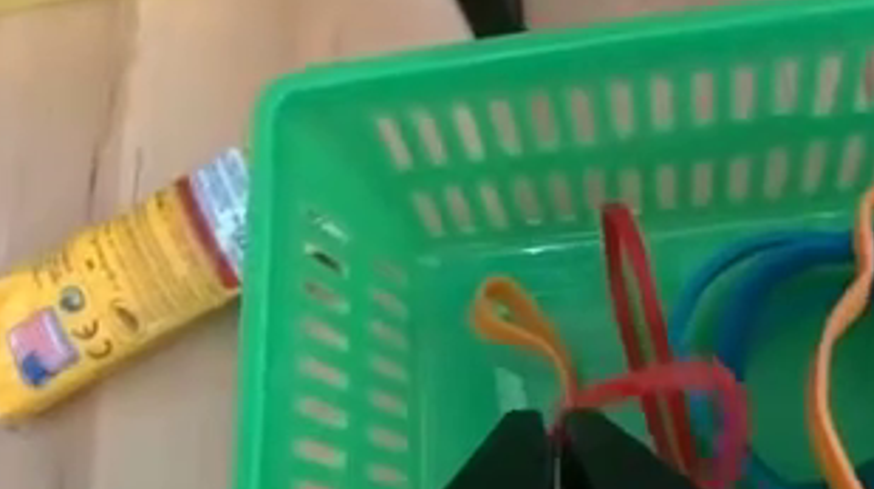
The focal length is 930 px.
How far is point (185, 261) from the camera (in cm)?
19.6
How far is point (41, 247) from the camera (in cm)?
23.0
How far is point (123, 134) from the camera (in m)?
0.236
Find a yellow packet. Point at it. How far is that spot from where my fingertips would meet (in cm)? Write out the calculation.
Where the fingertips would meet: pixel (572, 469), depth ≈ 10.9 cm
Yellow packet: pixel (106, 298), depth ≈ 19.7 cm
Ahead = object depth - fingertip depth = 19.7 - 10.9 = 8.8 cm
Right of the fingertips ≈ -9.1 cm
Down from the fingertips ≈ -2.1 cm
Straight-line distance = sqrt(ahead^2 + right^2 + down^2) = sqrt(8.8^2 + (-9.1)^2 + (-2.1)^2) = 12.8 cm
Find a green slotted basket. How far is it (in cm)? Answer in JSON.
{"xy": [318, 368], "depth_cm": 15.8}
